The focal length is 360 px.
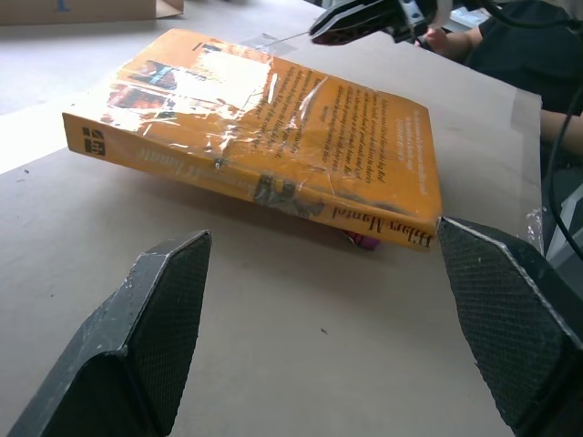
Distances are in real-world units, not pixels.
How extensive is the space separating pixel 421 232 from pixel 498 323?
13.3 centimetres

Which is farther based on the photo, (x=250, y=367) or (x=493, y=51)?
(x=493, y=51)

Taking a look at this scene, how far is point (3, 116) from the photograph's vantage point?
241 millimetres

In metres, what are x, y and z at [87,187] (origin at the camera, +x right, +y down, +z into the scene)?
(-0.122, -0.020, 0.214)

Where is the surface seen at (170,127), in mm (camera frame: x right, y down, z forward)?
(-67, -51, 198)

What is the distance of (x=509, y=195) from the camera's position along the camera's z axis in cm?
34.7

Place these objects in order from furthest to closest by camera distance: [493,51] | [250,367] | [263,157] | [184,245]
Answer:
1. [493,51]
2. [263,157]
3. [250,367]
4. [184,245]

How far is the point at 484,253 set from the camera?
3.08 inches

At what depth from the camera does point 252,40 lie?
18.56 inches

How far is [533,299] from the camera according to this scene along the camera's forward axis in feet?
0.208

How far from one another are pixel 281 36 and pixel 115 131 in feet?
1.272

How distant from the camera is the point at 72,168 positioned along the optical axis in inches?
8.71

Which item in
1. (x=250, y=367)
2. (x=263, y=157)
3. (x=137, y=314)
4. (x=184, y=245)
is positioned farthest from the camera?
(x=263, y=157)

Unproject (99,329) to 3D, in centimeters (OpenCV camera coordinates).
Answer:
(-3.2, 1.9, 6.0)

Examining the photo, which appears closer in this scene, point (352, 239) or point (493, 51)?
point (352, 239)

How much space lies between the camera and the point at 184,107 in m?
0.214

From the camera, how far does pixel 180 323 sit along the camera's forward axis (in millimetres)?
76

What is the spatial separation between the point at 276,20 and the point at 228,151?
44.3 centimetres

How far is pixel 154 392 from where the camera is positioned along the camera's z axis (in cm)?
6.4

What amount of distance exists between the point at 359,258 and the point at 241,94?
0.134 metres

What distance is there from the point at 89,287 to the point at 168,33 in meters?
0.204

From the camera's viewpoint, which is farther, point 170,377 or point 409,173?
point 409,173
